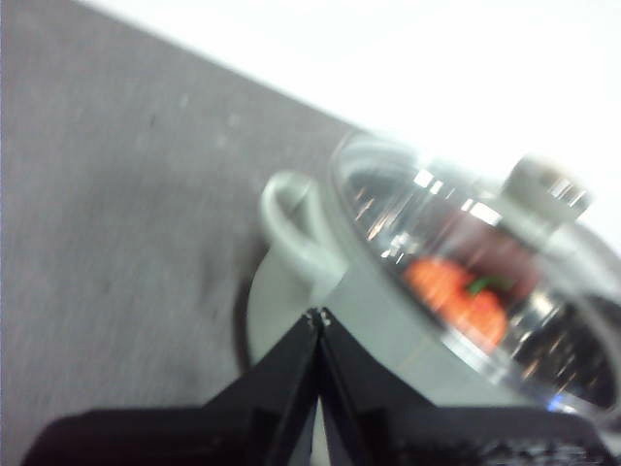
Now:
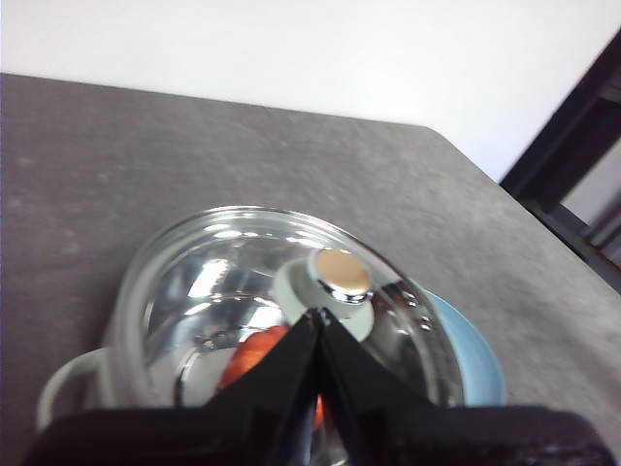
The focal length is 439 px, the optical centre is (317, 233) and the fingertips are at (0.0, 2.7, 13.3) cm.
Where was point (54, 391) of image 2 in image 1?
[274, 192]
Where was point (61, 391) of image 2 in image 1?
[281, 191]
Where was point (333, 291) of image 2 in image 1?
[550, 189]
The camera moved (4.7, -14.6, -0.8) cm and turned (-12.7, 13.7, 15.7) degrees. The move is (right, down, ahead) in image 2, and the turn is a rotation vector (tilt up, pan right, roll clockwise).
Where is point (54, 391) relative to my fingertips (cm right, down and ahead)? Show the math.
In image 1: (274, 192)
Lens distortion: small
Corrected for the turn = (274, 192) rotated by (12.7, -13.7, -15.7) degrees = (135, 116)
Parallax in y = 116 - 391 = -275 px
Pixels from centre = 116 - 233 = -117 px
Depth = (focal length * move down - pixels from centre * move ahead) / parallax = (439 * (-14.6) - (-117) * (-0.8)) / (-275) = (-6409.4 - 93.6) / (-275) = -6503 / (-275) = 23.6 cm
Right of the camera: about -14.0 cm
Down from the camera: about 8.4 cm
Offset = (right, down, depth) - fingertips = (-14.0, 8.4, 23.6) - (0.0, 2.7, 13.3) = (-14.0, 5.7, 10.3) cm
Would the fingertips close on that exact spot? no
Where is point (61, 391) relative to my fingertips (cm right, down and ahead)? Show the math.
In image 1: (281, 191)
Lens distortion: small
Corrected for the turn = (281, 191) rotated by (12.7, -13.7, -15.7) degrees = (142, 113)
Parallax in y = 113 - 391 = -278 px
Pixels from centre = 113 - 233 = -120 px
Depth = (focal length * move down - pixels from centre * move ahead) / parallax = (439 * (-14.6) - (-120) * (-0.8)) / (-278) = (-6409.4 - 96) / (-278) = -6505.4 / (-278) = 23.4 cm
Right of the camera = (x - centre x) * depth / focal length = (61 - 317) * 23.4 / 439 = -13.6 cm
Down from the camera = (y - centre y) * depth / focal length = (391 - 233) * 23.4 / 439 = 8.4 cm
Offset = (right, down, depth) - fingertips = (-13.6, 8.4, 23.4) - (0.0, 2.7, 13.3) = (-13.6, 5.7, 10.1) cm
Would the fingertips close on that exact spot? no
